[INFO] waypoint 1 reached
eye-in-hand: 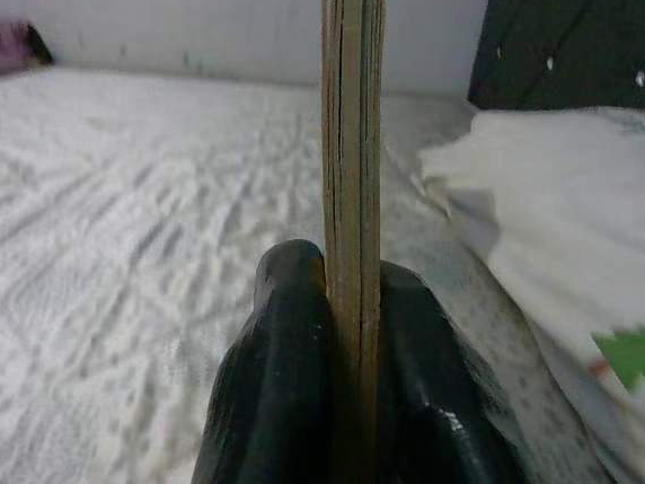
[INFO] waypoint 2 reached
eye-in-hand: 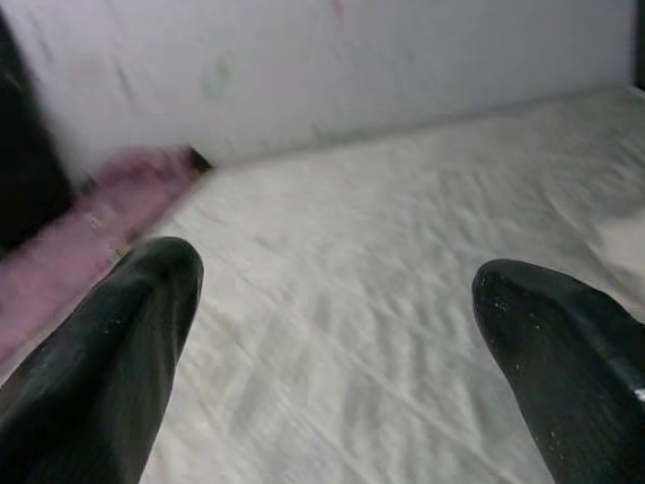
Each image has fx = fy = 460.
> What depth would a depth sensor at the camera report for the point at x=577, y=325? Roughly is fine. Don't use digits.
seven centimetres
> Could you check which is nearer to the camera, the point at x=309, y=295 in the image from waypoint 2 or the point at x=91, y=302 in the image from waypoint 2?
the point at x=91, y=302 in the image from waypoint 2
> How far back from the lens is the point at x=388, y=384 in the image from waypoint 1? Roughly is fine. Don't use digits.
six centimetres
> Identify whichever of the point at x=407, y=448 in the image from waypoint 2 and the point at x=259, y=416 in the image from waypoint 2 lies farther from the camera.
the point at x=259, y=416 in the image from waypoint 2
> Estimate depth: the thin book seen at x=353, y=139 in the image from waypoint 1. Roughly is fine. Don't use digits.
seven centimetres
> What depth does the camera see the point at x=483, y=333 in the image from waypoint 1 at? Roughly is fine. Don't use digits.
forty centimetres
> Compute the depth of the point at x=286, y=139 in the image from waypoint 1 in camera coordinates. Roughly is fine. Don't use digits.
eighty-five centimetres
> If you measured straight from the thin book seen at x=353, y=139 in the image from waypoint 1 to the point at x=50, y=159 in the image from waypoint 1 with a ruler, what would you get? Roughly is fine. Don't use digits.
seventy-two centimetres
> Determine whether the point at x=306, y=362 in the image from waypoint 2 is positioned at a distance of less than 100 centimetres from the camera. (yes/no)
yes
